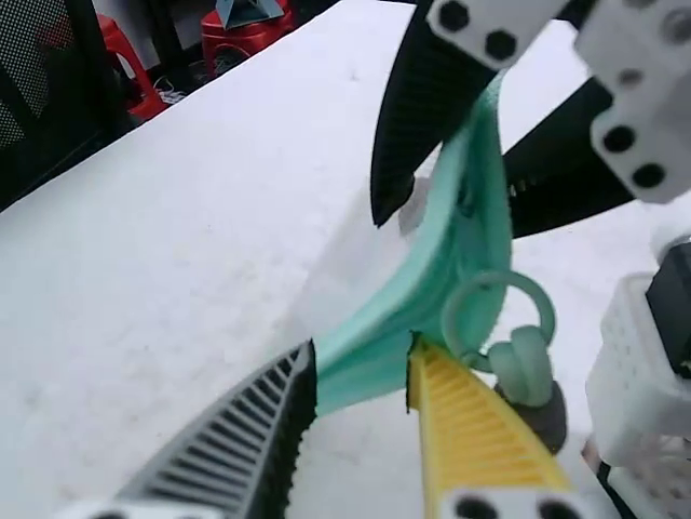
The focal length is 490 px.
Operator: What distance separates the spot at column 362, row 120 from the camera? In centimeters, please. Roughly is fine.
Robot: It's about 47 centimeters away.
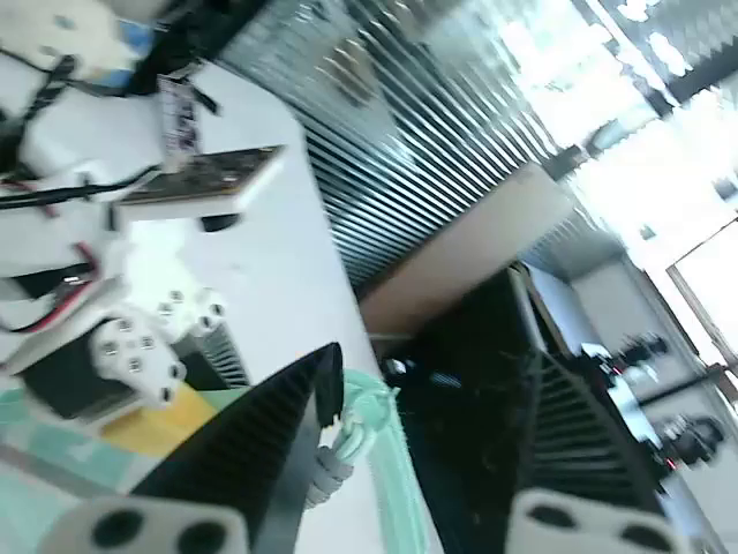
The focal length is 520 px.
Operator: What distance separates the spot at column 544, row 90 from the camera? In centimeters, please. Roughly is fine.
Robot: It's about 110 centimeters away.
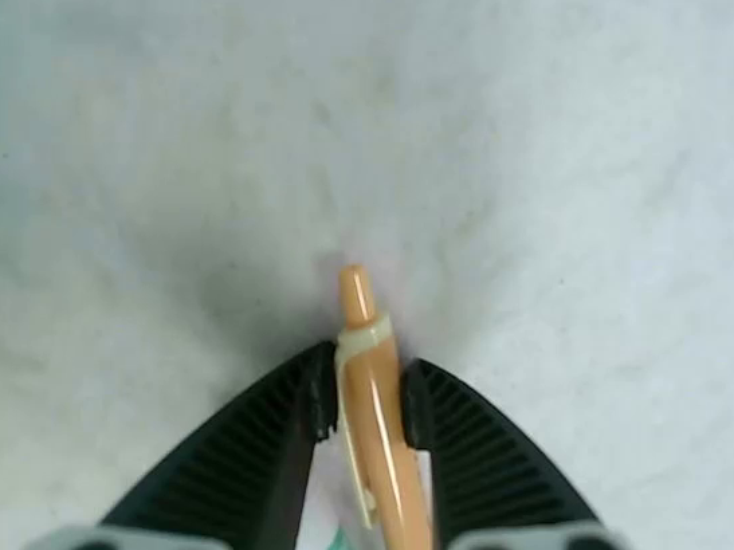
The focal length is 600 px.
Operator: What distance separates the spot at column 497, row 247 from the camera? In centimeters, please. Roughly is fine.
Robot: It's about 14 centimeters away.
